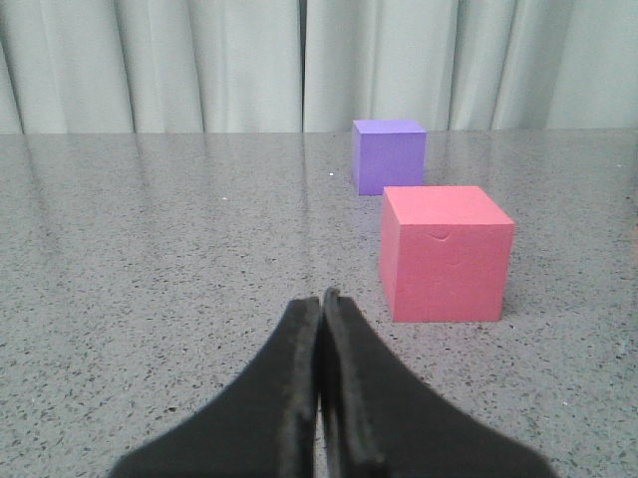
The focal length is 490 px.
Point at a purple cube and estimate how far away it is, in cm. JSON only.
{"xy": [389, 146], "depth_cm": 44.5}
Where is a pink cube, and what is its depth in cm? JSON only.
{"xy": [446, 234], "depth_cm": 25.1}
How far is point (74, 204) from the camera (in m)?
0.44
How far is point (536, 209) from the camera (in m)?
0.43
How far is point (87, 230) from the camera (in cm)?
39.1
